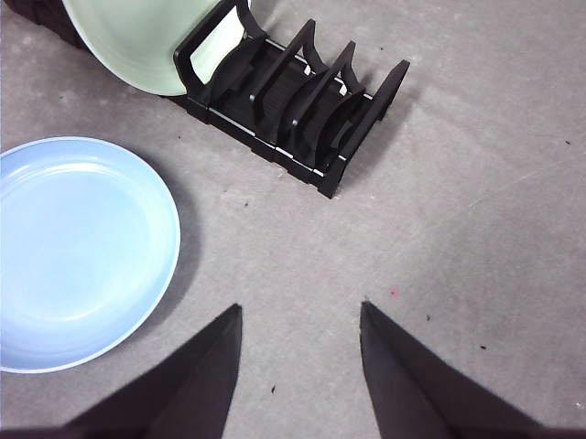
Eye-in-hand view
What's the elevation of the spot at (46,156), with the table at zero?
0.7 in

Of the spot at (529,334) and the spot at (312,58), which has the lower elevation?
the spot at (529,334)

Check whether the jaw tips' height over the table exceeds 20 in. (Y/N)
N

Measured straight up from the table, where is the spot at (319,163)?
0.9 in

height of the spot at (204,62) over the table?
1.3 in

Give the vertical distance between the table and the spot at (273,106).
1.0 in

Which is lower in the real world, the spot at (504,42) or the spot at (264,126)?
the spot at (504,42)

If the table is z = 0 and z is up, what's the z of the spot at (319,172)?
0.8 in

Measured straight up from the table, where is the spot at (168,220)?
0.7 in

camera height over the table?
14.5 in

